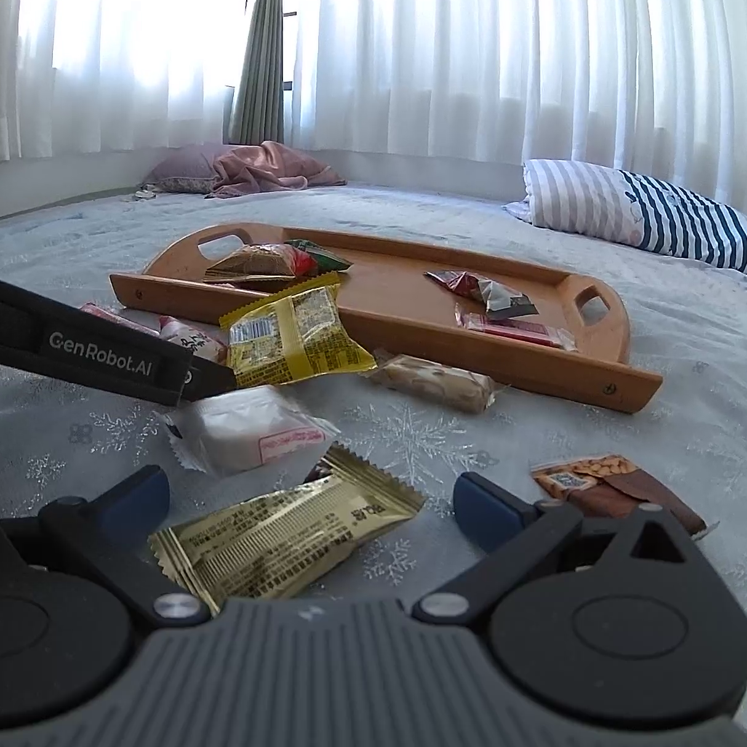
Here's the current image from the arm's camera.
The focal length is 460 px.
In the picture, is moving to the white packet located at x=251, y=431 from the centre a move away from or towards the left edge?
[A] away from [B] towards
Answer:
[B] towards
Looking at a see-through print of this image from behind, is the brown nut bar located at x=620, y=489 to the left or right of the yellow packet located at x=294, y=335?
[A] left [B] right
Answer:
[A] left
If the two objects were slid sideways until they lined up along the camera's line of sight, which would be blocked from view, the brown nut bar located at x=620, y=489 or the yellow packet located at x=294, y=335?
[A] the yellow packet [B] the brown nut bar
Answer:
[A] the yellow packet
